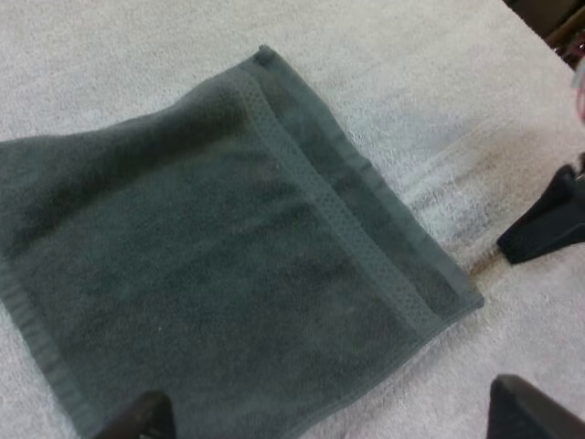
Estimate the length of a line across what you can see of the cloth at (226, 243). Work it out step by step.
Physical span ~ 26.0 cm
Edges: (35, 356), (366, 161)
Apparent span = sqrt((366 - 35)**2 + (356 - 161)**2) = 384 px
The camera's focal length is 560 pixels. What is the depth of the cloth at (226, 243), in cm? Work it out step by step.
Distance from the camera = focal length * physical span / apparent span = 560 * 26.0 / 384 = 37.9 cm
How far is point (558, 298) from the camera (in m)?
0.44
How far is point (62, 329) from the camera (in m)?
0.31
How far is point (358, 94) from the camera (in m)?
0.48
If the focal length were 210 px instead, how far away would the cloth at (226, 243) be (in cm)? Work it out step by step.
Distance from the camera = focal length * physical span / apparent span = 210 * 26.0 / 384 = 14.2 cm
